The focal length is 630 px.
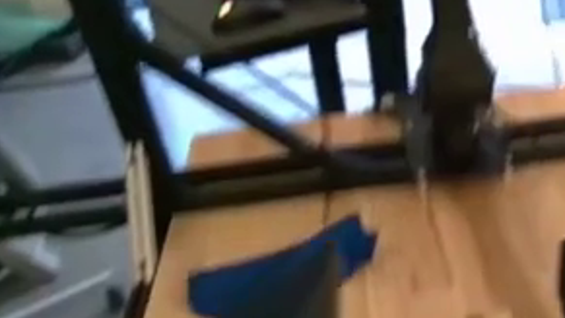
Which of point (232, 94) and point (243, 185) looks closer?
point (232, 94)

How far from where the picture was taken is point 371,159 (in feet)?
2.592

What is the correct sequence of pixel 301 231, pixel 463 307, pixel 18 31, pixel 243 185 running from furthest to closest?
pixel 18 31, pixel 243 185, pixel 301 231, pixel 463 307

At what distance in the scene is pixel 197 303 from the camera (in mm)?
666

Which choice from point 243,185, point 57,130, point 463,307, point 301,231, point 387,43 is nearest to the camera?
point 463,307

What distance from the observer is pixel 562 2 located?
306.3 centimetres

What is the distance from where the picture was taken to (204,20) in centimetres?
112.1

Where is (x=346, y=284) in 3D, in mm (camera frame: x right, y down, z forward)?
(69, 130, 652)

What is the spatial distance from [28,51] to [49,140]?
37.89 inches

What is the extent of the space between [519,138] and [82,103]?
2.673 meters

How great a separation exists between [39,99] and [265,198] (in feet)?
8.924

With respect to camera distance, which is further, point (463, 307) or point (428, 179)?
point (428, 179)

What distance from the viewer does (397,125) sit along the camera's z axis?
2.888 feet

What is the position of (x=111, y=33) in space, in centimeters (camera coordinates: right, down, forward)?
(-16.7, -12.7, 67.4)

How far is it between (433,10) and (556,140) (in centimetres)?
25.4

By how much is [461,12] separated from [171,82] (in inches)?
12.65

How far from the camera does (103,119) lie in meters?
2.972

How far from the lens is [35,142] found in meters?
2.896

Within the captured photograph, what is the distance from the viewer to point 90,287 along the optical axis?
1.867 meters

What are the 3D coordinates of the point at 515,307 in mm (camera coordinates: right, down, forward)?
(223, 143, 575)

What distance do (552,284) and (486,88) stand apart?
232 mm

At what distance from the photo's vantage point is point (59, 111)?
311.4 centimetres

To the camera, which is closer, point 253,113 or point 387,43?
point 253,113
